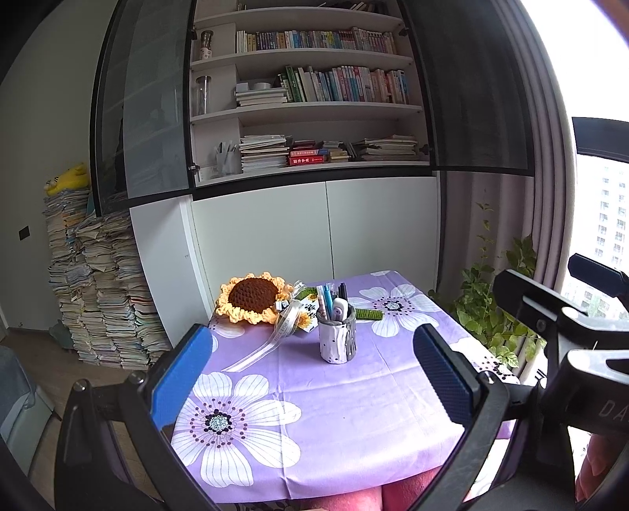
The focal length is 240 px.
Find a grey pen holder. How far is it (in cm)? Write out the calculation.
Location: (337, 336)
Endpoints: (319, 337), (355, 333)
Span in pixels = √((355 − 319)² + (337 − 333)²) = 36 px
Actual span ≈ 6.5 cm
Depth = focal length × actual span ÷ span in pixels = 240 × 6.5 ÷ 36 = 43.3 cm
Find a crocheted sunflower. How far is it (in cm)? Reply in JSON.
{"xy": [247, 298], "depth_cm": 57.8}
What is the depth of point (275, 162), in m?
0.896
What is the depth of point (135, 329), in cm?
94.8
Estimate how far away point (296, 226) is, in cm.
93.1
